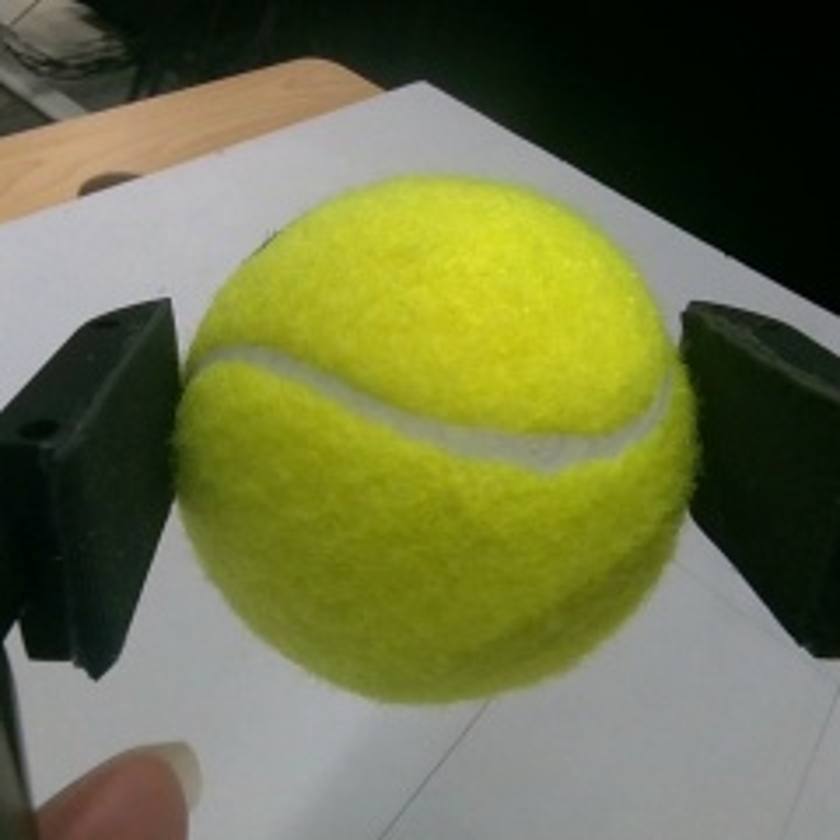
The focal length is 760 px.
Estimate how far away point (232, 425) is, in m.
0.073
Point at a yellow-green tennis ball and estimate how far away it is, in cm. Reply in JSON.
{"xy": [435, 446], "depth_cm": 6.5}
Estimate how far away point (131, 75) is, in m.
1.939
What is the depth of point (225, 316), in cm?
7.8
